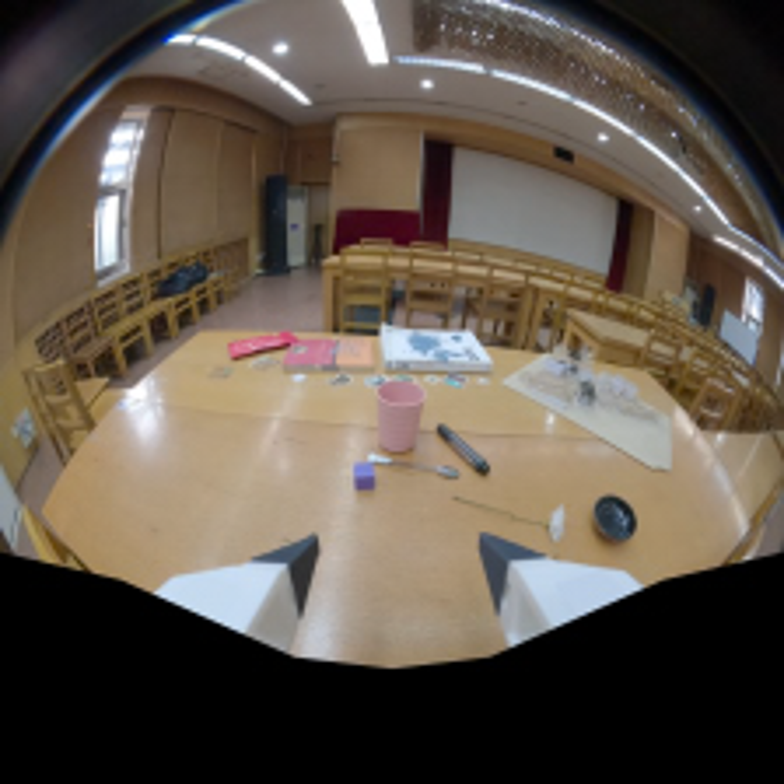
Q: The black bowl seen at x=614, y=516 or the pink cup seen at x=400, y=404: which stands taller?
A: the pink cup
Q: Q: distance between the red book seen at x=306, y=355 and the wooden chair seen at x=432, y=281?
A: 174.7 cm
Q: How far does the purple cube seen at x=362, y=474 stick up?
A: 2.9 cm
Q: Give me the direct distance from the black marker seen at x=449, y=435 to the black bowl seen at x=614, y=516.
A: 33.4 cm
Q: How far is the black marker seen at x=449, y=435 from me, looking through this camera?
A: 53.0 cm
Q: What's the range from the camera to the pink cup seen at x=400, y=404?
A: 52.1 cm
